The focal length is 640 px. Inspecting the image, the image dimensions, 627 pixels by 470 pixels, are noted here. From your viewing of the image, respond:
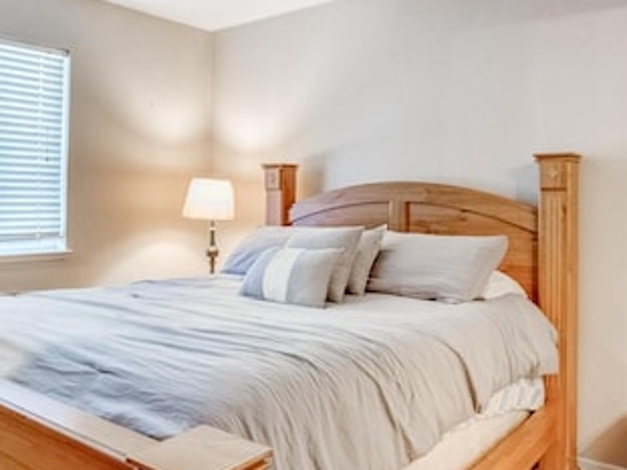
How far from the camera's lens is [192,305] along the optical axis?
2.41 meters

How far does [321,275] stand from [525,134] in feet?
4.11

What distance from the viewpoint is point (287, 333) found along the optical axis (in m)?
1.84

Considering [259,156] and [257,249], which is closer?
[257,249]

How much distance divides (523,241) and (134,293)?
175 cm

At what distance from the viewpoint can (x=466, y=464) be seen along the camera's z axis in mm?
2076

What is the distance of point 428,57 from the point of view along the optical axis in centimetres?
335

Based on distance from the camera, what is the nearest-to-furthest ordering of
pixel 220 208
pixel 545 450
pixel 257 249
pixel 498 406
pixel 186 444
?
1. pixel 186 444
2. pixel 498 406
3. pixel 545 450
4. pixel 257 249
5. pixel 220 208

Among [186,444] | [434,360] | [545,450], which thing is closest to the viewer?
[186,444]

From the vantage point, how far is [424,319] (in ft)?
7.12

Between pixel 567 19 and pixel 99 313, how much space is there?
2.39 metres

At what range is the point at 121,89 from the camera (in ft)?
12.6

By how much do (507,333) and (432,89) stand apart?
1462 mm

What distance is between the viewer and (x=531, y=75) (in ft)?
9.93

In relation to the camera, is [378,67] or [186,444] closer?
[186,444]

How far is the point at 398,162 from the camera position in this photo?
3.48 m

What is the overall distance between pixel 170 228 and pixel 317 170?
3.56ft

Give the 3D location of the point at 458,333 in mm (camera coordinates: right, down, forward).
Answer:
(466, 318, 2114)

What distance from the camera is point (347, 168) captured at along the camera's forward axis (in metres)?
3.70

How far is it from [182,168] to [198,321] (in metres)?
2.35

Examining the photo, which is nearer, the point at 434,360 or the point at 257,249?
the point at 434,360

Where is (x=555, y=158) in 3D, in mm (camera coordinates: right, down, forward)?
(1024, -330, 2773)

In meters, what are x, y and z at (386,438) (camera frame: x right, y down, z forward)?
(0.17, 0.49, 1.57)
